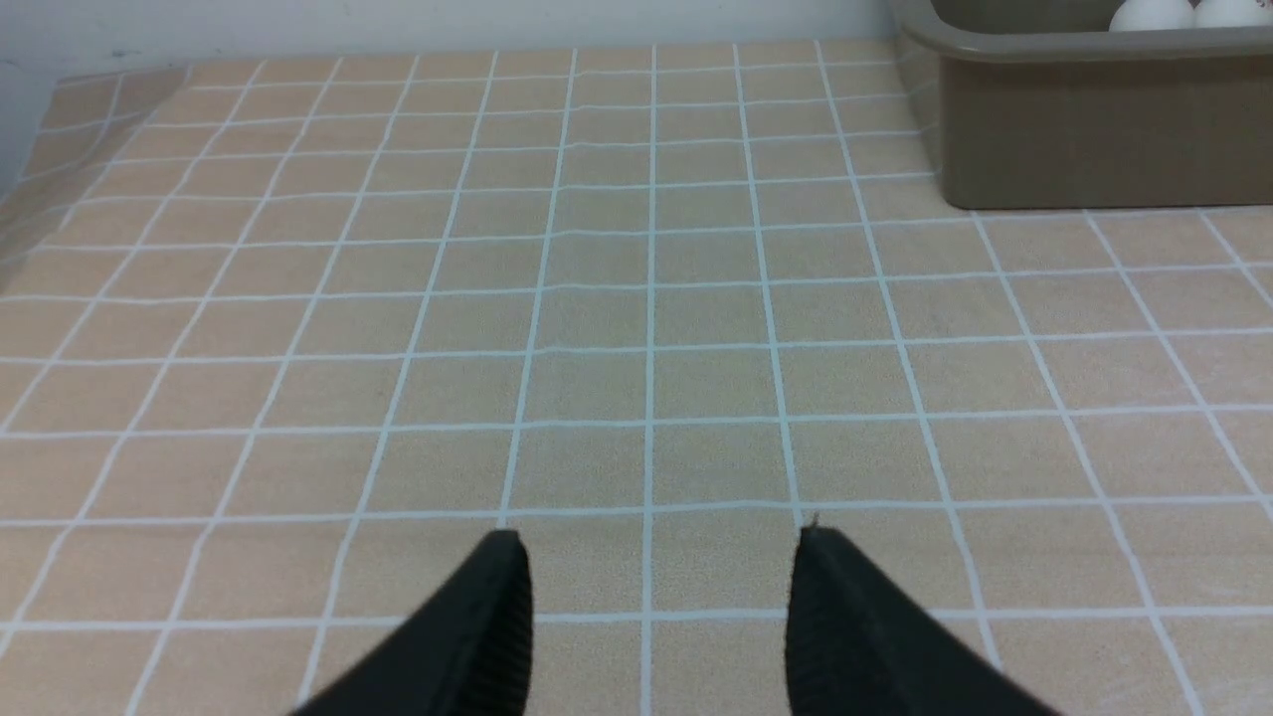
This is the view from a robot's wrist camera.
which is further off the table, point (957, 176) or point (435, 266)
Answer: point (957, 176)
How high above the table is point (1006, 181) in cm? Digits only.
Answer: 2.0
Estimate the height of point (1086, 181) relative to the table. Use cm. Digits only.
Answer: 2.2
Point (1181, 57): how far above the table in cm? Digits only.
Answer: 8.7
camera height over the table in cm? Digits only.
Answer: 23.4
